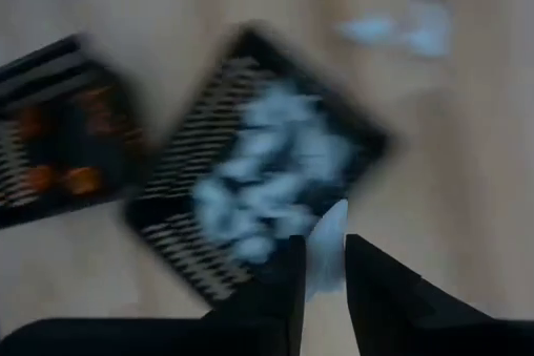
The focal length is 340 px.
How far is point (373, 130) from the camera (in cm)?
18.3
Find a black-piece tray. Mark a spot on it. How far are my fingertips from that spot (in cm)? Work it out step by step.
Where the fingertips would meet: at (325, 247), depth ≈ 10.9 cm
Black-piece tray: at (42, 83), depth ≈ 26.8 cm
Ahead = object depth - fingertip depth = 26.8 - 10.9 = 15.9 cm
Right of the fingertips ≈ -20.9 cm
Down from the fingertips ≈ -10.3 cm
Straight-line distance = sqrt(ahead^2 + right^2 + down^2) = sqrt(15.9^2 + (-20.9)^2 + (-10.3)^2) = 28.2 cm
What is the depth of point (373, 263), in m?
0.083
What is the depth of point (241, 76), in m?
0.219
